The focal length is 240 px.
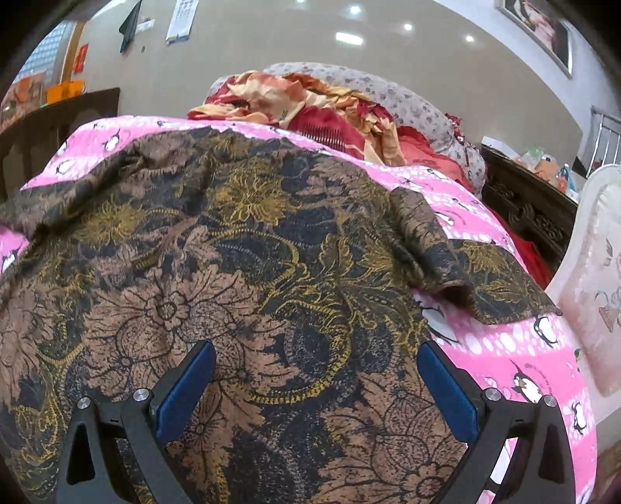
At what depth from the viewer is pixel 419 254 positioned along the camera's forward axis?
0.197 m

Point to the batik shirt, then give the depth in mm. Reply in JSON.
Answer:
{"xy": [248, 271], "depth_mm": 171}

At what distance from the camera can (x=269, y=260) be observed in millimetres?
184

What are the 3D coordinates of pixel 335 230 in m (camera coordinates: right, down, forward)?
(0.023, -0.041, 0.228)

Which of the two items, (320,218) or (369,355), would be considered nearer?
(369,355)

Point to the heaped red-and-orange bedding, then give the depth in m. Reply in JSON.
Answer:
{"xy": [311, 104], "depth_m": 0.662}

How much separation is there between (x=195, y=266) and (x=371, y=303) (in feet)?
0.441

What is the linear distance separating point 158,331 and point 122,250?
0.093 m

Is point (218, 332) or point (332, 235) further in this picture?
point (332, 235)

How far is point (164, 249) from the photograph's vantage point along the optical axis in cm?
16.7

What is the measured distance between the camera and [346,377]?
0.422ft

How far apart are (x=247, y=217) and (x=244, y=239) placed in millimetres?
31

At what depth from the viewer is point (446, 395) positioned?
7.4 centimetres

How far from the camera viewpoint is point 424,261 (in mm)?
189

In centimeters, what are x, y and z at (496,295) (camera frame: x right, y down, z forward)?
(22.3, 2.7, 22.6)

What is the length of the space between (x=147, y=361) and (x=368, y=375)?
0.422 feet

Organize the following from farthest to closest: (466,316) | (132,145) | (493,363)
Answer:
1. (132,145)
2. (466,316)
3. (493,363)

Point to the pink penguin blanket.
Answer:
[516, 349]

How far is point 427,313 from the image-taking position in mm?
198

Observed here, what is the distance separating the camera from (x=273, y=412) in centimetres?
10.8
